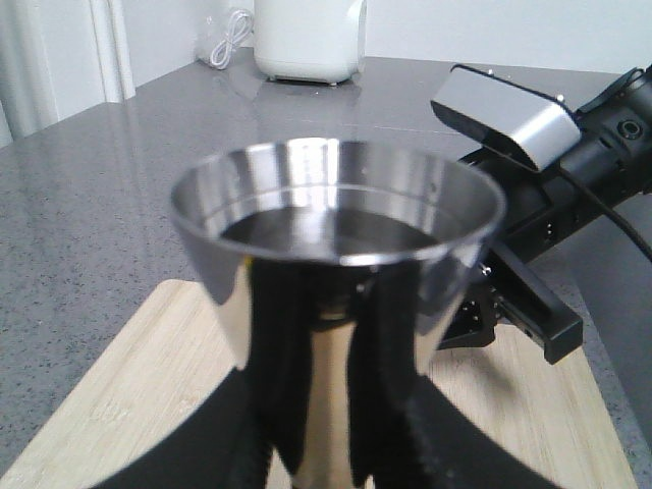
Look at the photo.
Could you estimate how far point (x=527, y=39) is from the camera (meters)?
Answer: 1.208 m
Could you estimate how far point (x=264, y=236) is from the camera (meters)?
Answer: 0.092 m
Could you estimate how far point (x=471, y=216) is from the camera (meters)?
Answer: 0.080 m
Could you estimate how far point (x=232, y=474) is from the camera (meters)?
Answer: 0.073 m
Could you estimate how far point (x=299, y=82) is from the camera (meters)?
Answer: 0.984 m
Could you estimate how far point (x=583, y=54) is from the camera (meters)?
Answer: 1.213 m
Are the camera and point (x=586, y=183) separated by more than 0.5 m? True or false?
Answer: false
